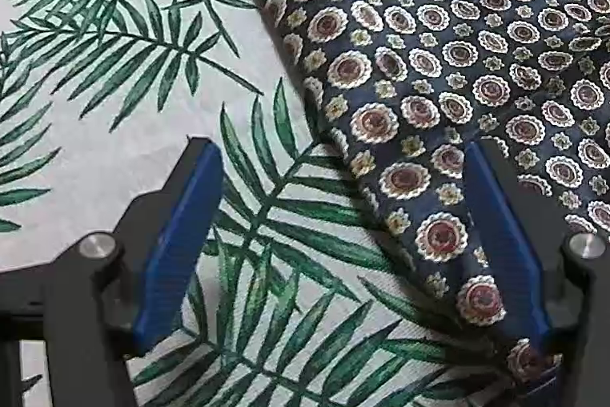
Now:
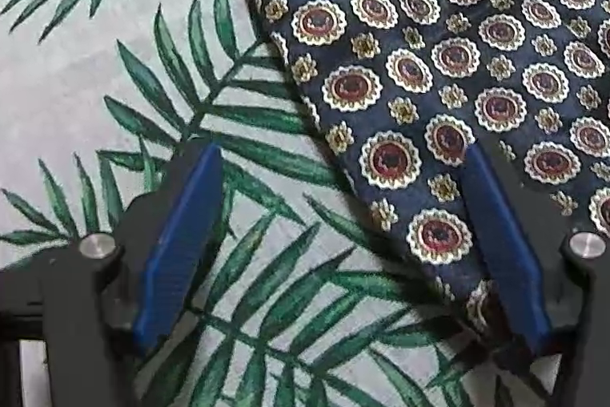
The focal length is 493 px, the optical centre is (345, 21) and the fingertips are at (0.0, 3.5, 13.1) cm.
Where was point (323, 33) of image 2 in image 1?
[379, 132]
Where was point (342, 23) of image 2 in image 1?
[395, 125]
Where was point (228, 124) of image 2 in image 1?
[291, 216]
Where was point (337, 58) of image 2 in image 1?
[391, 154]
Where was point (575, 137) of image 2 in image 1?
[593, 214]
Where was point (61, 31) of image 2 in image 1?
[131, 123]
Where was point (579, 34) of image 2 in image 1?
[590, 132]
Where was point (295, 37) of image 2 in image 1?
[355, 135]
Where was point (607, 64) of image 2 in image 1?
out of view
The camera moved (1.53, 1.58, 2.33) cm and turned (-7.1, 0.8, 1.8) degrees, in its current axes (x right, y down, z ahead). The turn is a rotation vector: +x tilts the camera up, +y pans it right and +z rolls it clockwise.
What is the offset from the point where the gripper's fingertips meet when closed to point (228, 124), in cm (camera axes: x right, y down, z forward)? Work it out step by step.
In image 1: (291, 216)
Lens distortion: small
Without the rotation = (291, 216) rotated by (7.1, -0.8, -1.8) degrees = (291, 150)
Disparity in x = 291 - 228 = 63 px
Pixels from centre = 291 - 345 = -54 px
Depth = (focal length * move right - pixels from centre * move ahead) / disparity = (493 * 1.53 - (-54) * 2.33) / 63 = (754.29 - (-125.82)) / 63 = 880.11 / 63 = 14.0 cm
Right of the camera ≈ -3.5 cm
Down from the camera ≈ 3.0 cm
Offset = (right, down, depth) - fingertips = (-3.5, 3.0, 14.0) - (0.0, 3.5, 13.1) = (-3.5, -0.5, 0.9) cm
If I closed now, would that point be between the fingertips? maybe
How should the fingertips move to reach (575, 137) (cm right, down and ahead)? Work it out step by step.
In image 1: (593, 214)
Lens distortion: too large to triangulate
Depth by eye ≈ 13.5 cm
Right of the camera ≈ 7.0 cm
Down from the camera ≈ 3.5 cm
Offset = (right, down, depth) - fingertips = (7.0, 3.5, 13.5) - (0.0, 3.5, 13.1) = (7.0, 0.0, 0.4) cm
If I closed now, would that point be between the fingertips? no
